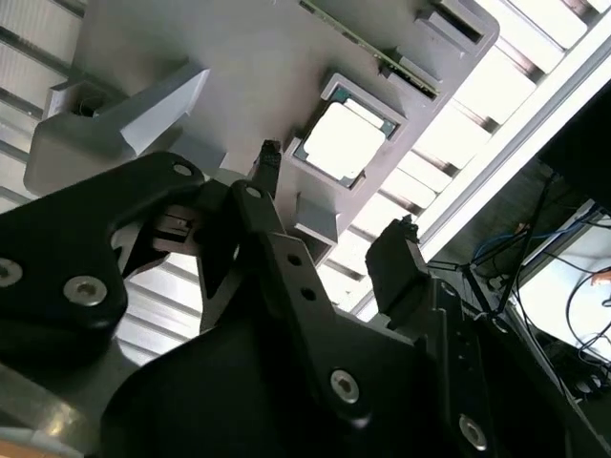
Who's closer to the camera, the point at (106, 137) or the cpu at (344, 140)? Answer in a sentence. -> It's the point at (106, 137).
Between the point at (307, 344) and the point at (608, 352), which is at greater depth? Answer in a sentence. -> The point at (608, 352) is deeper.
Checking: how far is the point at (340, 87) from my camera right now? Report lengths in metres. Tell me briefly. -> Maybe 0.232 meters.
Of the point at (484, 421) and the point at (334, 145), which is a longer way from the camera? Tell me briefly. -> Farther: the point at (334, 145)
